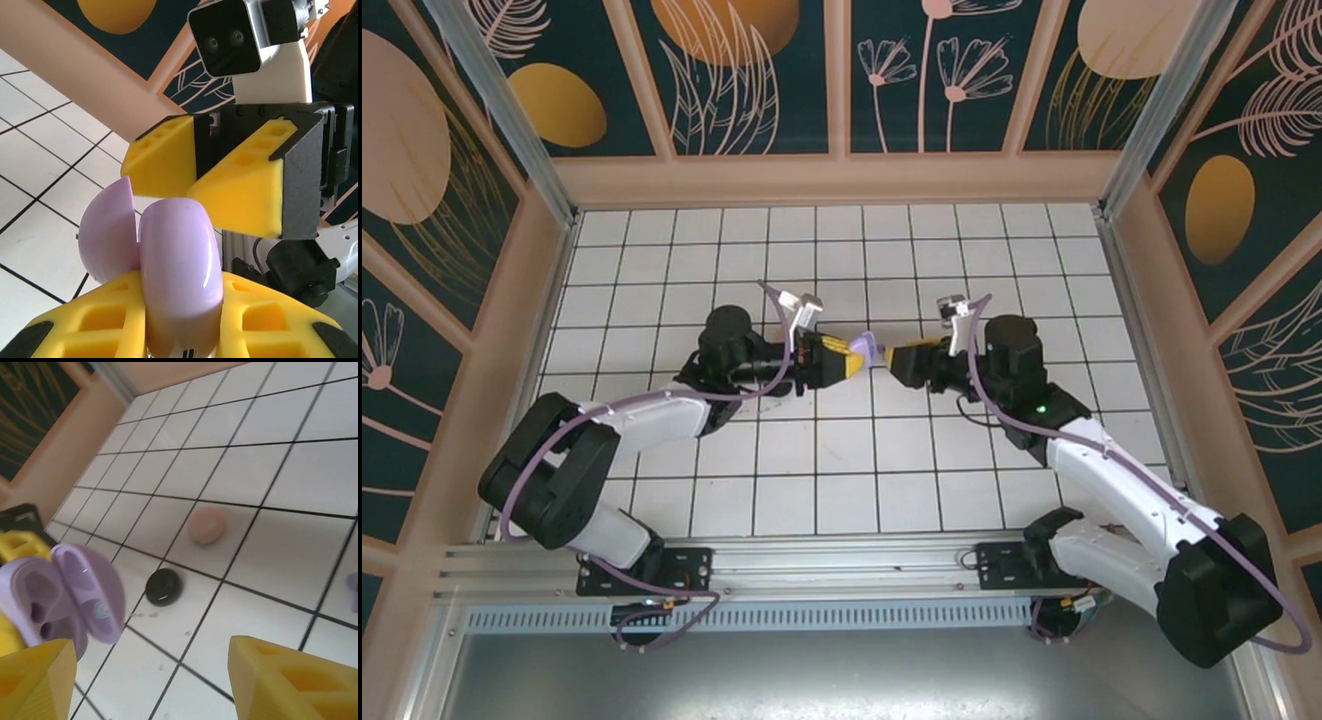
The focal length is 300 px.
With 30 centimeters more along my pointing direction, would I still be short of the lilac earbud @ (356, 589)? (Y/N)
N.
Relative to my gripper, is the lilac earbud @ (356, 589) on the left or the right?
Right!
